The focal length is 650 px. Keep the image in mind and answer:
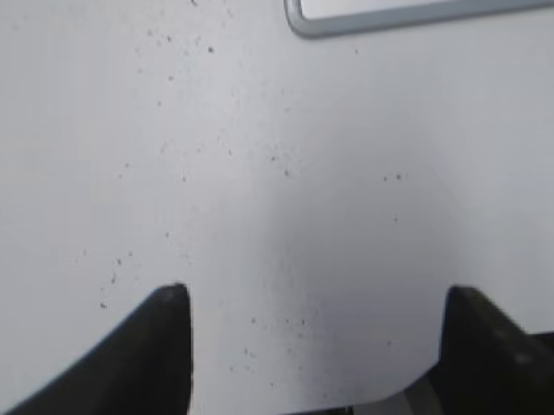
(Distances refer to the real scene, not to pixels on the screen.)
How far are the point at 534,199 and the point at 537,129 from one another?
0.110 ft

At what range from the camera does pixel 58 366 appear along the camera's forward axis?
33.8 centimetres

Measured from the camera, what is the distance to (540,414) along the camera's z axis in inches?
3.06

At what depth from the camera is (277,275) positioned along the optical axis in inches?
12.65

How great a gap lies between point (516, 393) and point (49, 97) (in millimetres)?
290

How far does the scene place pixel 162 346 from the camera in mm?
100

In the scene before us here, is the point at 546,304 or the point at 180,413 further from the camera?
the point at 546,304

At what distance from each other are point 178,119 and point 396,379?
0.547 feet

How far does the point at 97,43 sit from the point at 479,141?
7.55 inches

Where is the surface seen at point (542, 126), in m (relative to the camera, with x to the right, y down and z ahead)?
(0.126, -0.038, 0.303)

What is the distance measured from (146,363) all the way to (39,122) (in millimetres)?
261

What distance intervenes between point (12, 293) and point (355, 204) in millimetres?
177

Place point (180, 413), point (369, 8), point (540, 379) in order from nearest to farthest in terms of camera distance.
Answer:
point (540, 379) → point (180, 413) → point (369, 8)

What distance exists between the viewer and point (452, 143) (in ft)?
1.011

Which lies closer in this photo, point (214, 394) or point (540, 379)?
point (540, 379)

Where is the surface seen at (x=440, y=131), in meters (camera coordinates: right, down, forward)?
(0.079, -0.036, 0.308)

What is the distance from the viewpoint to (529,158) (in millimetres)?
306

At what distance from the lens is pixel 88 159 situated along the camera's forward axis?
32.5 centimetres

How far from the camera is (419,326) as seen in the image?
0.321 meters

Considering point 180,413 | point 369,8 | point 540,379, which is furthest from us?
point 369,8

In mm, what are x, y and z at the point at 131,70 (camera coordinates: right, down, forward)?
(-71, -67, 319)

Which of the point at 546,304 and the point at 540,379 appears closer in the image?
the point at 540,379

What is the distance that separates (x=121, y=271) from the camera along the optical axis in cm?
33.1
